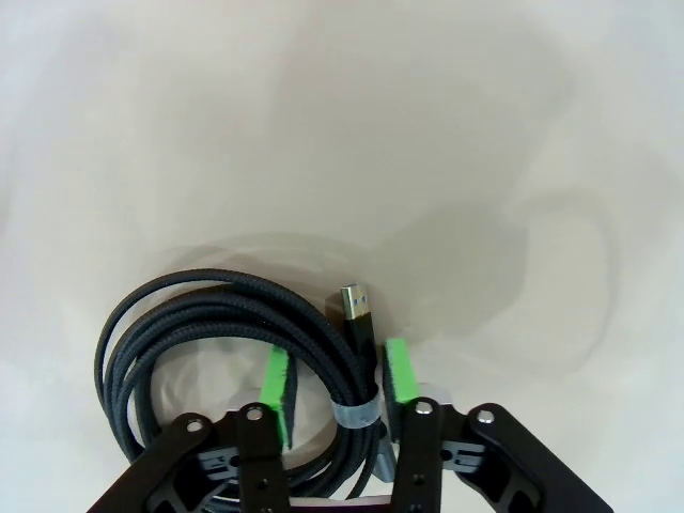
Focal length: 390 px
> What is the distance between the camera and pixel 568,342?
a) 0.164m
b) 0.280m
c) 0.476m
a
> Pixel 63,379: how much farther than pixel 261,426?
a) 0.144m
b) 0.093m
c) 0.222m
d) 0.060m
d
> Range to pixel 642,45?
a) 1.124m
b) 0.269m
c) 0.131m
d) 0.549m
c
> Is distance camera to pixel 355,317 smaller than 0.091m?
a) Yes
b) No
b
> Depth of pixel 144,398 from the viewer?
a) 0.154m
b) 0.081m
c) 0.043m
d) 0.023m
a
> What is the true 3D distance from pixel 642,45 to pixel 355,317?
a) 0.436m
b) 0.136m
c) 0.200m
d) 0.296m
c
